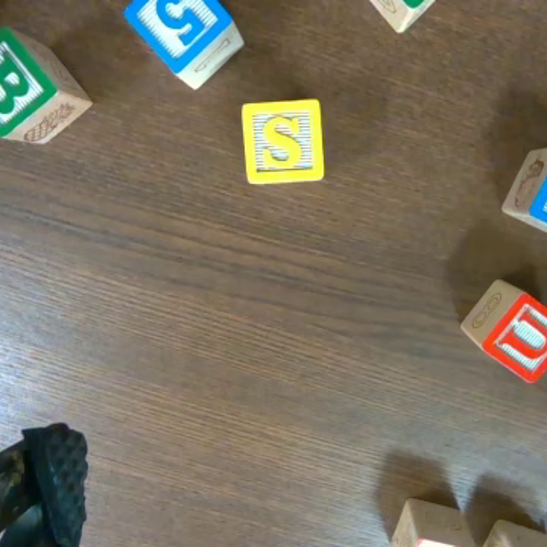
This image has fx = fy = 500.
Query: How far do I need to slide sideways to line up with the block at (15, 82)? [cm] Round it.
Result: left: 12
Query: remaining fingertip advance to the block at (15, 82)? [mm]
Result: 127
